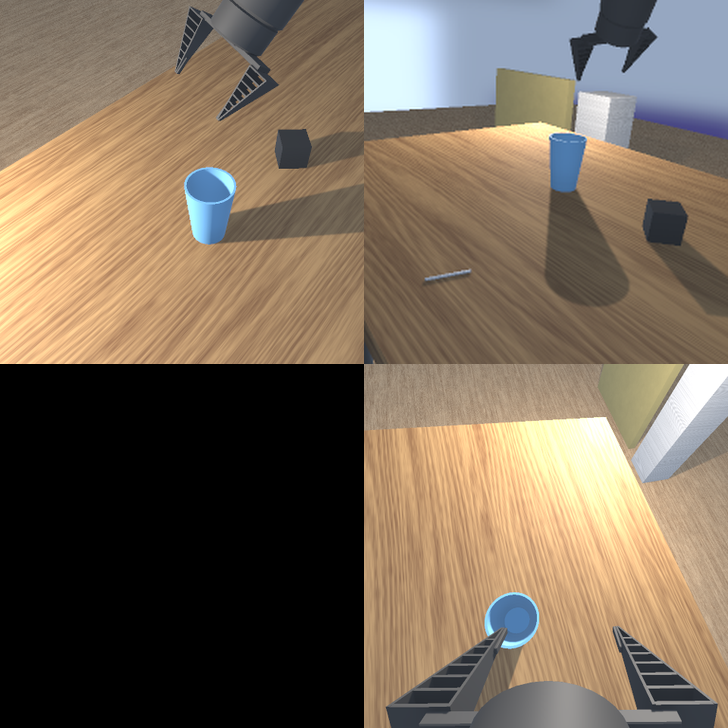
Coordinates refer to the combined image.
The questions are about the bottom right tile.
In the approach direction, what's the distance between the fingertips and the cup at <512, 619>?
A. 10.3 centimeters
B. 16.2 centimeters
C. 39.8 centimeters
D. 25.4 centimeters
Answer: B
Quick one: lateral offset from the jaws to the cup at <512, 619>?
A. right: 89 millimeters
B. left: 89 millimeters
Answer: B
